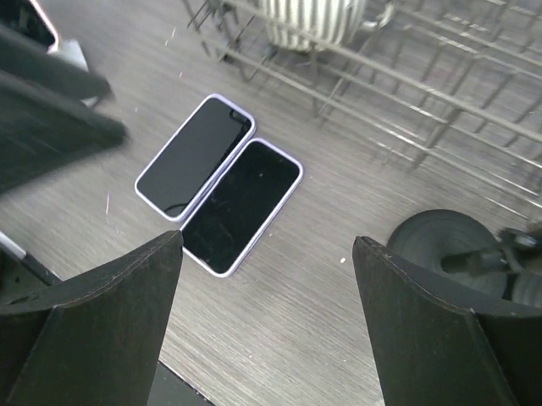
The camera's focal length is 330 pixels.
The phone located at (234,213) is approximately 2.9 in in width.
The phone located at (234,213) appears at a camera distance of 14.0 in.
The estimated length of the phone located at (234,213) is 5.9 in.
The photo places the dish rack located at (439,75) at a depth of 14.7 in.
